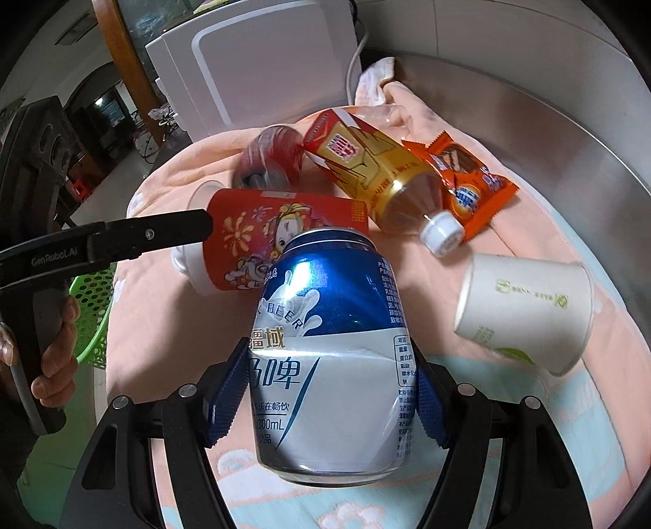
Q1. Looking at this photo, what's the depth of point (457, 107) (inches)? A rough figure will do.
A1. 9 in

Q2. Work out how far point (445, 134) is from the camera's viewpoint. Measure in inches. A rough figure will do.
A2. 8 in

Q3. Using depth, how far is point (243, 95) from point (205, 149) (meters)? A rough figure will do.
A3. 0.10 m

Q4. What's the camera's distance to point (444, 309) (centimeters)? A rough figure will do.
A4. 16 cm

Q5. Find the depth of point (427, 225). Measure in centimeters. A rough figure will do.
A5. 15 cm

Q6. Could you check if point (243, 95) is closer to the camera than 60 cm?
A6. Yes

